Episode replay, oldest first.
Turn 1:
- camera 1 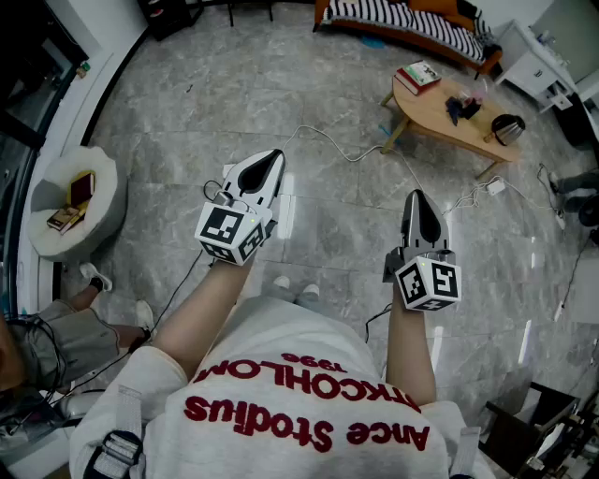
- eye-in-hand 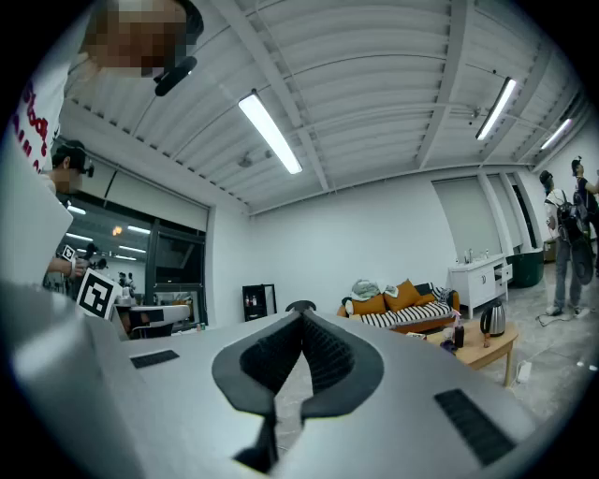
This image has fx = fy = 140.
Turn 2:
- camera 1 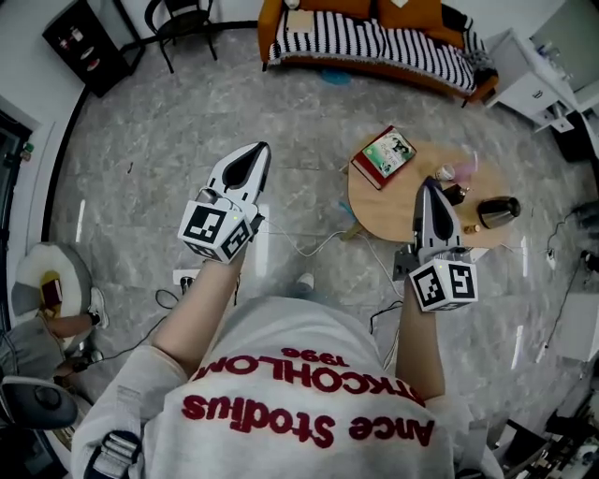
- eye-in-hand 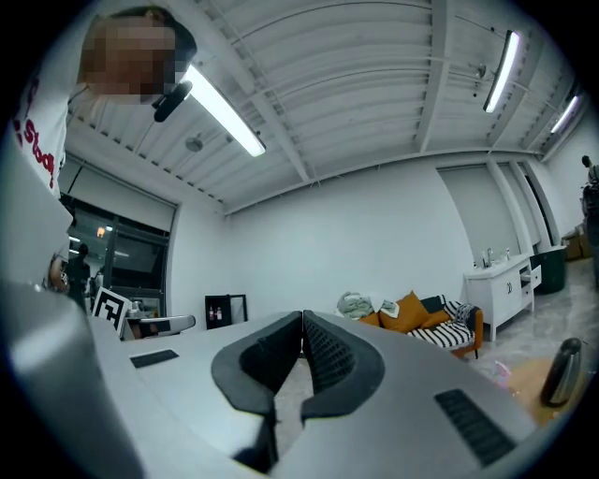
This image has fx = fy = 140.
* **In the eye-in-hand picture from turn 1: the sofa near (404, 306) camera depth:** 1.78 metres.
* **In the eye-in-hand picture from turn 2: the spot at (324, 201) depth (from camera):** 2.23 metres.
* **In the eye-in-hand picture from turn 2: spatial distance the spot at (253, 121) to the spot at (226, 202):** 1.88 metres.
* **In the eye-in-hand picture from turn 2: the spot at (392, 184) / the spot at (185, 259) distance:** 3.50 metres.
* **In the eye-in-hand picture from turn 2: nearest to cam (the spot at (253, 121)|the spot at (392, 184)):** The spot at (253, 121).
